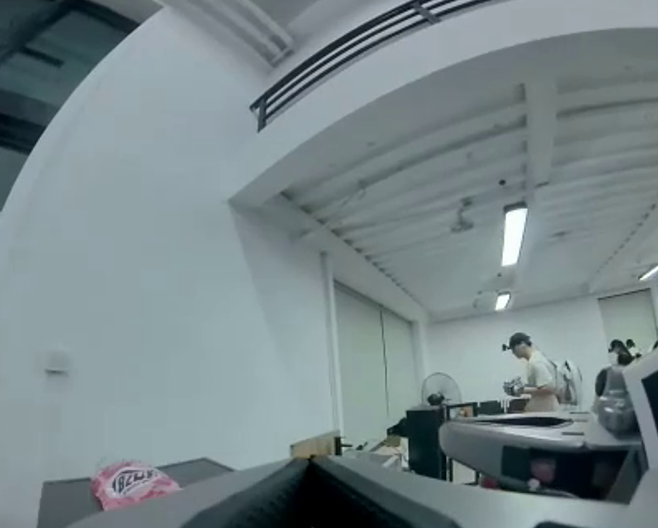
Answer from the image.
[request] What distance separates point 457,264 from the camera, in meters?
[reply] Its depth is about 3.336 meters.
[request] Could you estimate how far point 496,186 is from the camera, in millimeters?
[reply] Estimated at 2002 millimeters.
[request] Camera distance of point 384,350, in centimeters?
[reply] Roughly 348.8 centimeters.
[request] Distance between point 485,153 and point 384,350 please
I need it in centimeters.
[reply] I get 275.6 centimeters.
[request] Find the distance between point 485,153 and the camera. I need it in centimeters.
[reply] Close to 170.1 centimeters.
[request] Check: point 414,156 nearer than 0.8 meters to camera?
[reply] Nope
